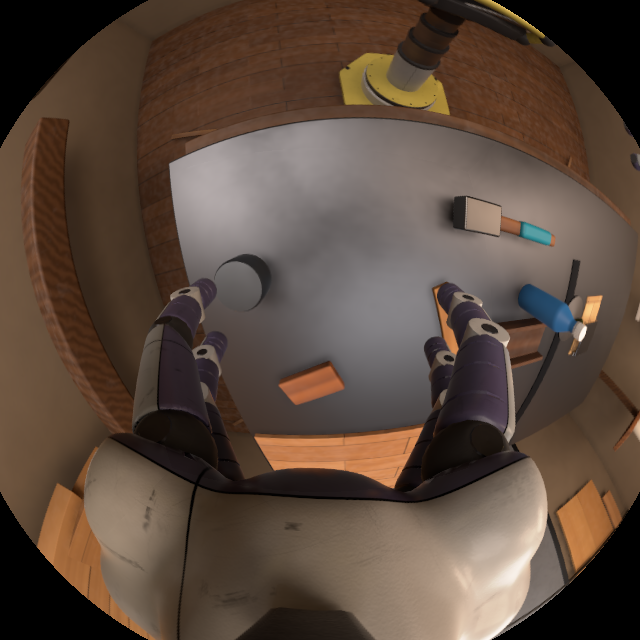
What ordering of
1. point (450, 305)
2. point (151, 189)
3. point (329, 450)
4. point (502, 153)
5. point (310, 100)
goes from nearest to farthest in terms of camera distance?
point (450, 305) < point (502, 153) < point (329, 450) < point (310, 100) < point (151, 189)

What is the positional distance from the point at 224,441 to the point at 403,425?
53.8 centimetres

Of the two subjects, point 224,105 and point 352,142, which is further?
point 224,105

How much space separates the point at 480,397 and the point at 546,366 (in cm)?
77.9

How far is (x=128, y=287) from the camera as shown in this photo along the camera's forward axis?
2.964 feet

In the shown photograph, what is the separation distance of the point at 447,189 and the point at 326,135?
0.209m

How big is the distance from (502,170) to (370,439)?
27.20 inches

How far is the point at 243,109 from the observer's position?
708 millimetres

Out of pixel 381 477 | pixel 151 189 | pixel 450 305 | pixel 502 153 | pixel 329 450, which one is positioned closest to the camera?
pixel 450 305

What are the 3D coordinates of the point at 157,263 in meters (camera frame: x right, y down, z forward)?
(-1.033, -0.359, 1.093)

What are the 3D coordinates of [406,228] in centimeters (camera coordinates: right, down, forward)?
(13.6, -14.4, 30.6)

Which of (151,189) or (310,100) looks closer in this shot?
(310,100)

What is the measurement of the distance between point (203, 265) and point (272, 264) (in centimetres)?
13.0

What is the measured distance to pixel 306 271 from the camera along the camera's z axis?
345 mm

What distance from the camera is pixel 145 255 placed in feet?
3.385

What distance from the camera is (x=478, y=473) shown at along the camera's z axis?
0.032 m

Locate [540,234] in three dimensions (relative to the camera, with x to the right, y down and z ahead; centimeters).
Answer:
(42.6, -16.5, 24.4)

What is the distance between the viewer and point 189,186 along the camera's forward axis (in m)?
0.279

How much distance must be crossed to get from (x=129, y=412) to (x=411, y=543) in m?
1.003

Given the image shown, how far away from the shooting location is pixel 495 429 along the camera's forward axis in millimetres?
45

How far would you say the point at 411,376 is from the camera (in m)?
0.435

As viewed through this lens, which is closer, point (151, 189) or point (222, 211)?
point (222, 211)

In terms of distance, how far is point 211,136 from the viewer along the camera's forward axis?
282mm
